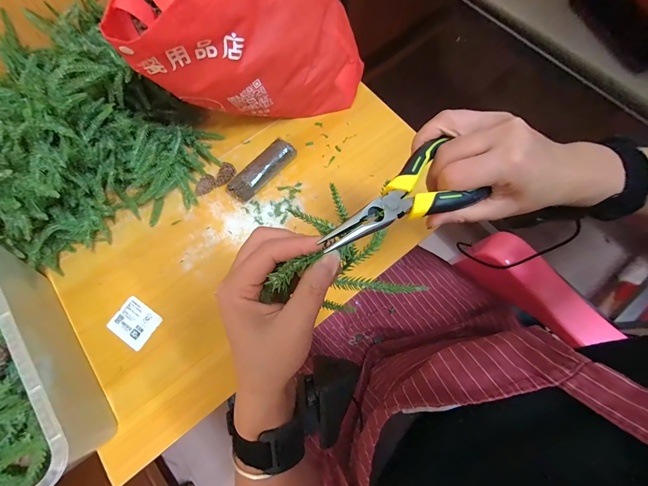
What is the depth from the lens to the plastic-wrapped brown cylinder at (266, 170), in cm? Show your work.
Opposite edges: (233, 196), (290, 143)
Real size across the view ≈ 11.3 cm
Apparent size = sqrt((290 - 233)^2 + (196 - 143)^2) = 78 px
Focal length ≈ 290 px
Depth = focal length * real size / apparent size = 290 * 11.3 / 78 = 42.0 cm
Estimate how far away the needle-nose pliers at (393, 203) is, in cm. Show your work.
Opposite edges: (317, 244), (490, 187)
Real size across the view ≈ 12.5 cm
Apparent size = sqrt((490 - 317)^2 + (244 - 187)^2) = 182 px
Depth = focal length * real size / apparent size = 290 * 12.5 / 182 = 19.9 cm
